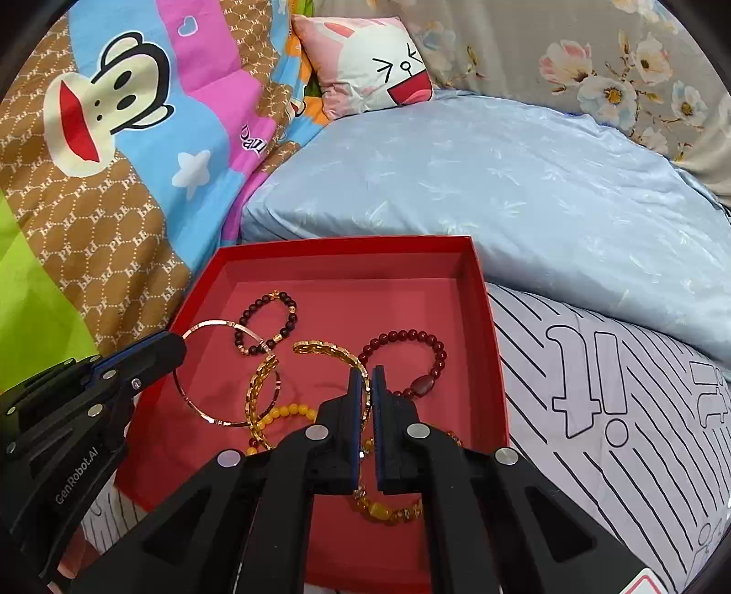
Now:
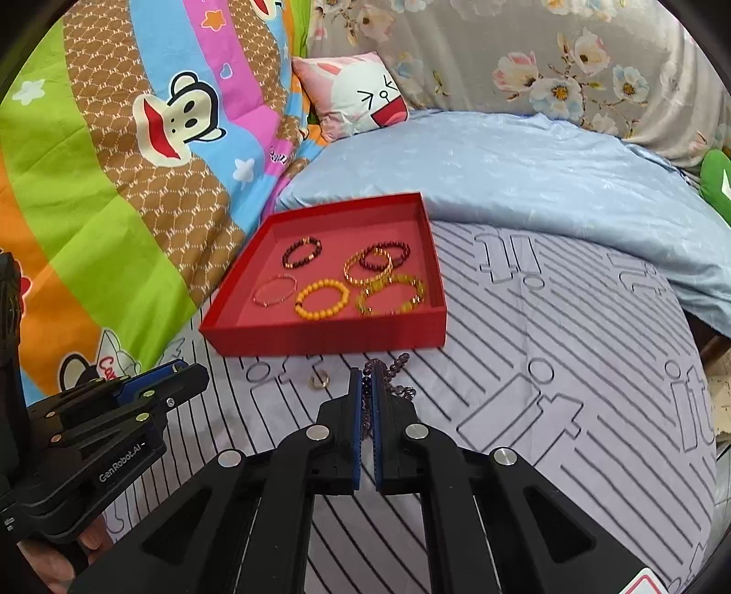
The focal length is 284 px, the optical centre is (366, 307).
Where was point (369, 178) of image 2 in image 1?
[383, 189]
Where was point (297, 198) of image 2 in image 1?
[271, 211]
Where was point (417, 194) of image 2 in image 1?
[466, 240]
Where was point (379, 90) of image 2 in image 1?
[401, 60]
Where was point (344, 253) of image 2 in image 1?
[332, 339]
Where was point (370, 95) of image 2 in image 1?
[389, 65]
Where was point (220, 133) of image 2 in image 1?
[166, 112]
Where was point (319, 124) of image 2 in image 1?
[320, 96]
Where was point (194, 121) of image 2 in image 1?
[132, 99]
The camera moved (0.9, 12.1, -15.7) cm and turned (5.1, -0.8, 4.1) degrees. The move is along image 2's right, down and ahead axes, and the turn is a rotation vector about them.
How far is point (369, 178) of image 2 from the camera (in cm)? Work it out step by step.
Match in image 1: (383, 189)
Lens distortion: too large to triangulate
Estimated depth ≈ 46.9 cm
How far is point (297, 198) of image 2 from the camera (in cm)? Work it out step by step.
Match in image 1: (271, 211)
Lens distortion: too large to triangulate
Estimated depth ≈ 48.7 cm
